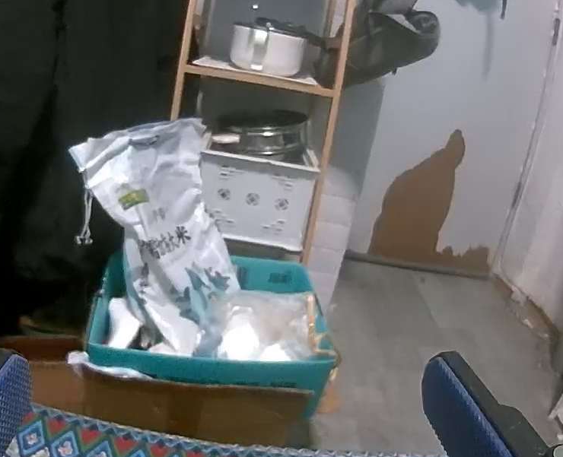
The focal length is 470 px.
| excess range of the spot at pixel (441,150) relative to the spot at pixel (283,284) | 0.821 meters |
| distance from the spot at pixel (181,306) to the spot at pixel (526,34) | 1.622 meters |
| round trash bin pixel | Not in the image |
